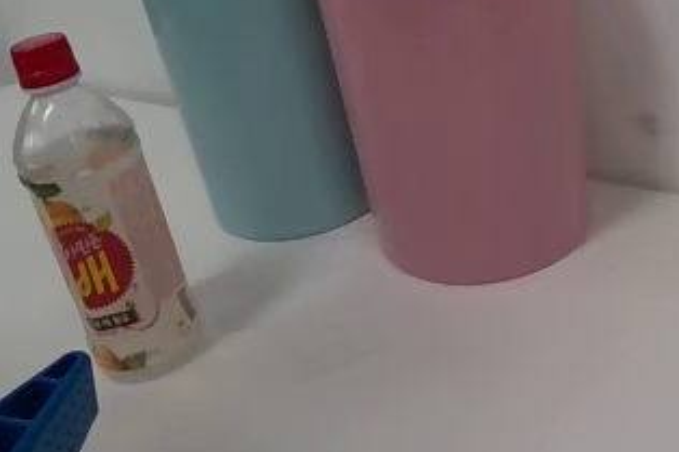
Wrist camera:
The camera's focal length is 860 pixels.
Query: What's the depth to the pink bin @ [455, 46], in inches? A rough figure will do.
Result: about 18 inches
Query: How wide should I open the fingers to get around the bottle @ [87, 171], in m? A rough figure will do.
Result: about 0.06 meters
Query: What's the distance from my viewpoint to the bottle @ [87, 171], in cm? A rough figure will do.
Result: about 46 centimeters
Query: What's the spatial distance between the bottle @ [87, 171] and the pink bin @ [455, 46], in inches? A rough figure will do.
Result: about 8 inches
